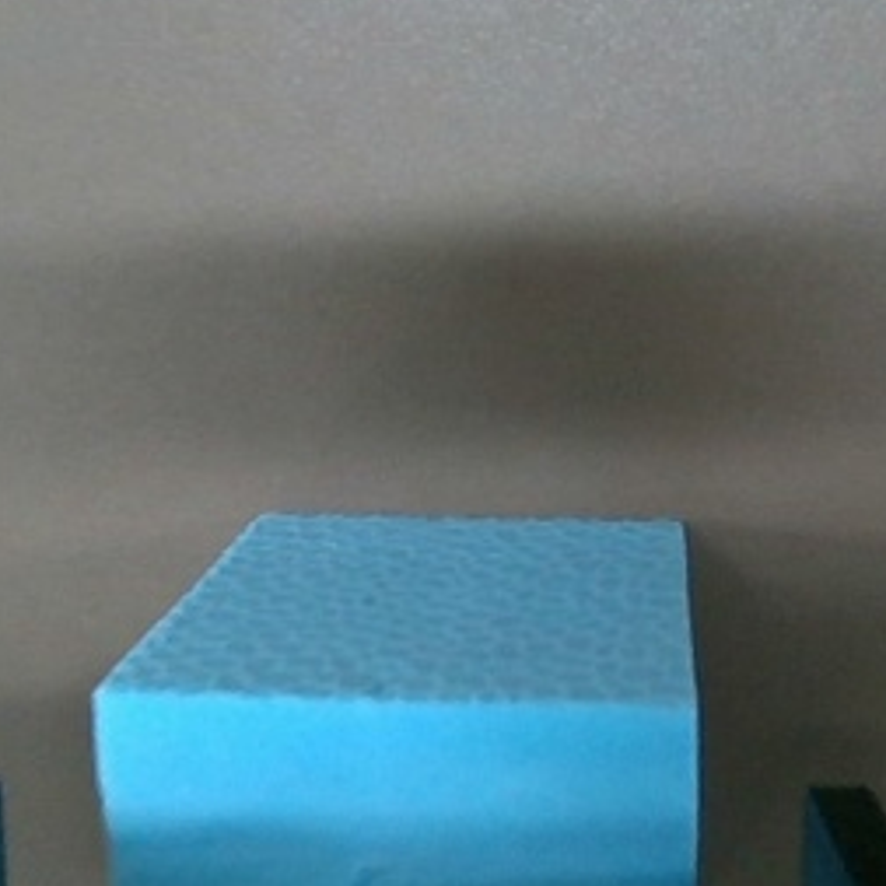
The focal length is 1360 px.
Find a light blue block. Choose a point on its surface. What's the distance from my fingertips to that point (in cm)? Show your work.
Where the fingertips would meet: pixel (409, 812), depth ≈ 16.4 cm
Light blue block: pixel (400, 754), depth ≈ 12.5 cm
Forward = object depth − fingertip depth = 12.5 − 16.4 = -3.9 cm
Right of the fingertips ≈ 0.2 cm
Down from the fingertips ≈ -2.0 cm
Straight-line distance = √(forward² + right² + down²) = √((-3.9)² + 0.2² + (-2.0)²) = 4.4 cm
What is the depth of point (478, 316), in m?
0.174
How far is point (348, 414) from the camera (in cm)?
17.8
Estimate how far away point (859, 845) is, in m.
0.133
